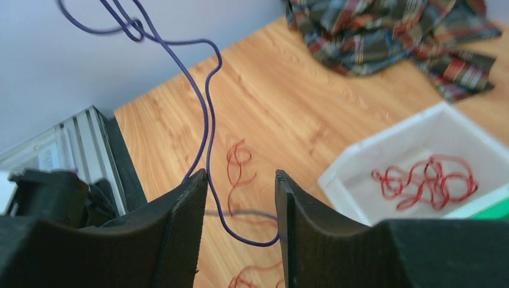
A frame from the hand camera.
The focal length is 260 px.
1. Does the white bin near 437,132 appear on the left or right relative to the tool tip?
Going by the photo, right.
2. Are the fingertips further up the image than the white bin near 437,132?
No.
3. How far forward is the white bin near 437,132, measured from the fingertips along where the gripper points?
Around 0.146 metres to go.
